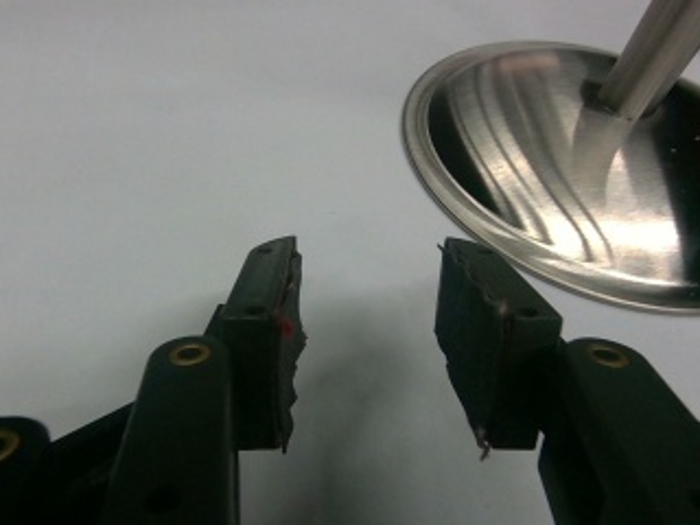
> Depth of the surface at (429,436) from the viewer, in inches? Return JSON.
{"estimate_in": 4.6}
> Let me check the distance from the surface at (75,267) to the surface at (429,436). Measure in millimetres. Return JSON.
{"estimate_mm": 111}
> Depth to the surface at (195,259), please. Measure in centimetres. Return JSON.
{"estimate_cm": 14.3}
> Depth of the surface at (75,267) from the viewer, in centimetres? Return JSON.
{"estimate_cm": 13.8}
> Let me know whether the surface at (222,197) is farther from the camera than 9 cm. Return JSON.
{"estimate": true}
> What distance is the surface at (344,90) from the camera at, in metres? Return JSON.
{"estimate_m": 0.202}
